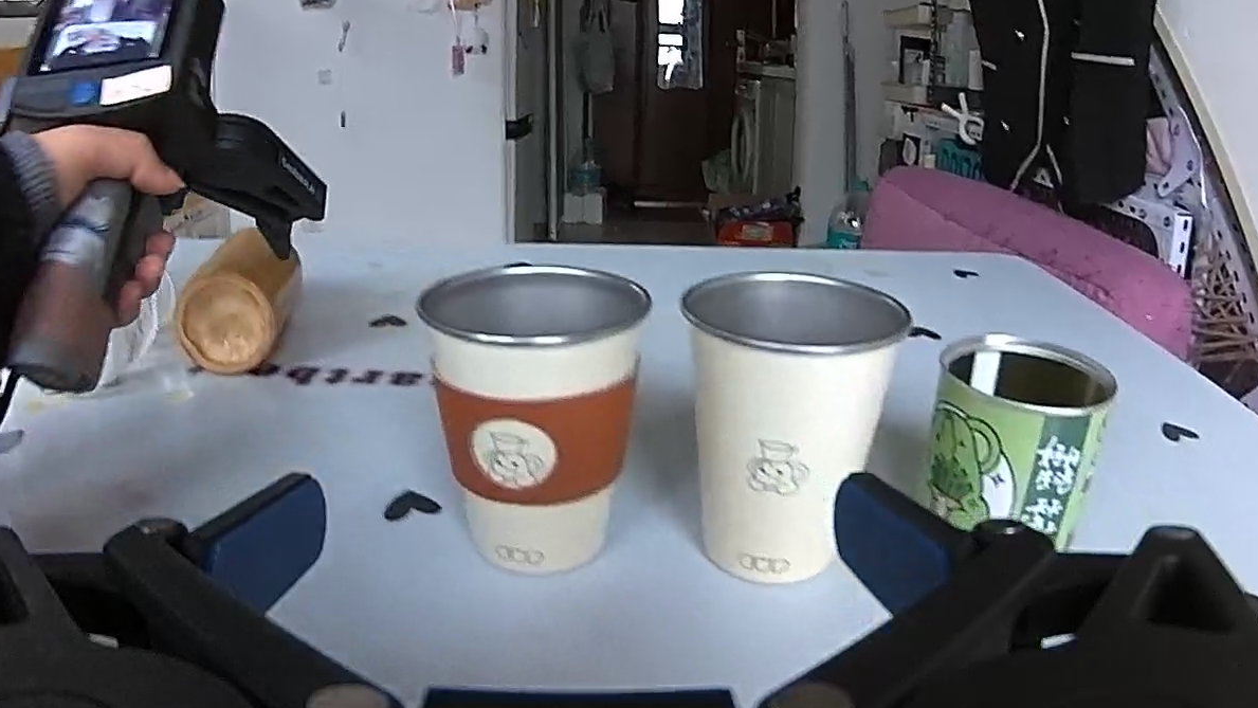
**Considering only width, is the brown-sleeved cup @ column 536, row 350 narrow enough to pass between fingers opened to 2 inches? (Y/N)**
N

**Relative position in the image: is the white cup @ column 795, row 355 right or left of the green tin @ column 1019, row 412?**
left

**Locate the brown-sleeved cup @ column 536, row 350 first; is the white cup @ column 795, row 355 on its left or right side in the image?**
right

